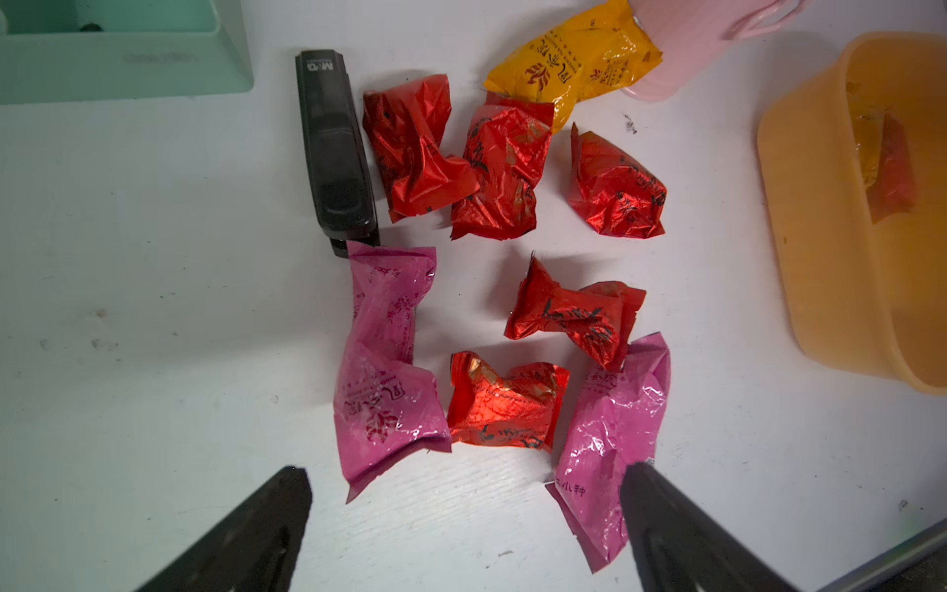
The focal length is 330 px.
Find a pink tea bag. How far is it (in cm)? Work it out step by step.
Position in the image: (389, 412)
Endpoints: (377, 247), (395, 462)
Apparent span = √((395 − 377)² + (462 − 247)²) = 216 px
Real span ≈ 10.4 cm
Depth = focal length × real span / apparent span = 330 × 10.4 / 216 = 15.9 cm
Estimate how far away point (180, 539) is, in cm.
17.8
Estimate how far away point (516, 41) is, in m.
0.246
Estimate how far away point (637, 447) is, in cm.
18.5
